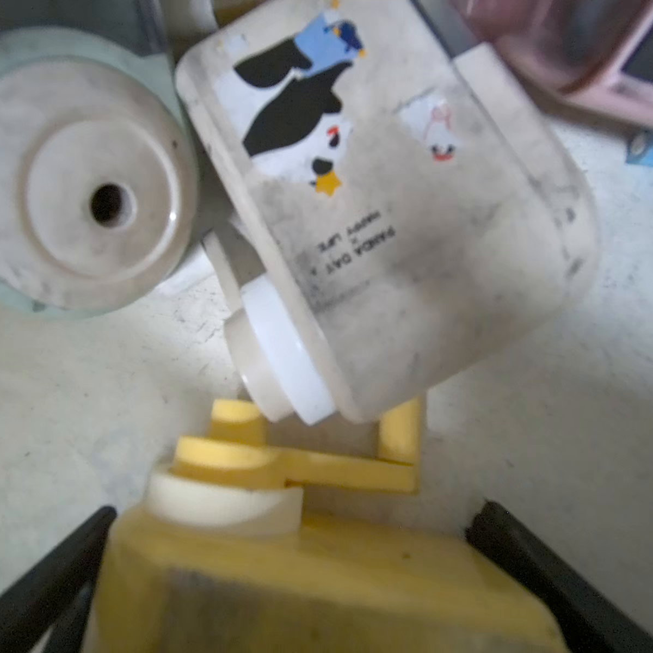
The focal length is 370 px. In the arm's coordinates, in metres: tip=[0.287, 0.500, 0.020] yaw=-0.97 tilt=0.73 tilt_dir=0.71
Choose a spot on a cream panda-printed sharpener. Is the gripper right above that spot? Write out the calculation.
Cream panda-printed sharpener: pixel (390, 226)
Spot straight below the gripper: (308, 530)
Offset right in the picture ≈ 0.018 m
Offset up in the picture ≈ 0.060 m
Picture right, in the arm's axes = (cos(yaw), sin(yaw)) = (cos(-0.97), sin(-0.97)) = (0.565, -0.825)
Picture up, in the arm's axes = (-sin(yaw), cos(yaw)) = (0.825, 0.565)
Move = offset right · picture right + offset up · picture up = 0.018 · (0.565, -0.825) + 0.060 · (0.825, 0.565) = (0.060, 0.019) m
New position = tip + move = (0.287, 0.500) + (0.060, 0.019) = (0.347, 0.519) m
Distance to move = √(0.060² + 0.019²) = 0.063 m
Lined up (within 0.02 m)? 0.063 ≥ 0.02, so no
